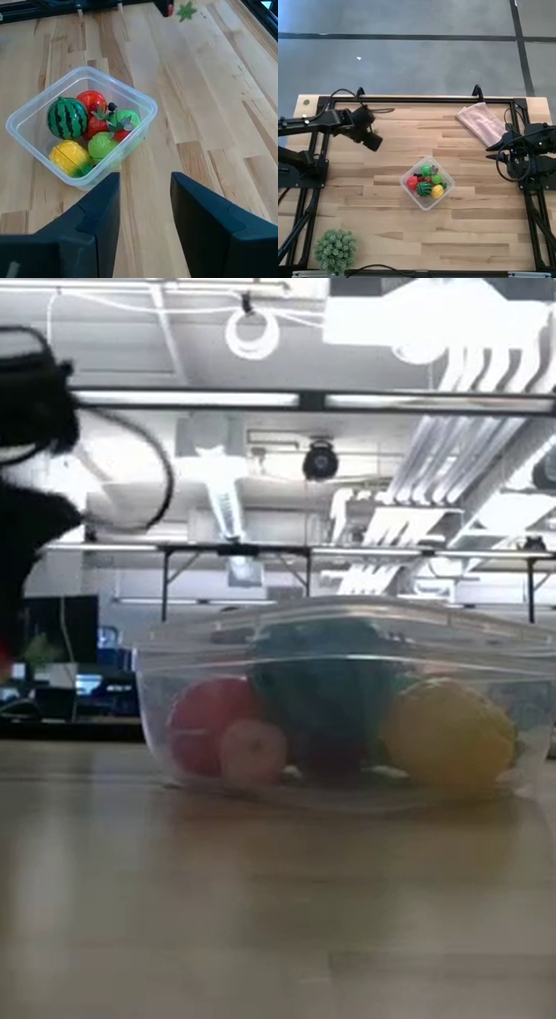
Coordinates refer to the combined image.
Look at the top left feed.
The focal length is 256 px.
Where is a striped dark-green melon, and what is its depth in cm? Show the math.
Pixel: (66, 119)
Edge pixels: (67, 97), (67, 139)
Apparent size = 139 − 97 = 42 px
Real size ≈ 6.2 cm
Depth = focal length × real size ÷ apparent size = 256 × 6.2 ÷ 42 = 37.8 cm
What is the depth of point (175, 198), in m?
0.097
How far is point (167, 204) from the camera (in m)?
0.347
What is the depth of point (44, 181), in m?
0.383
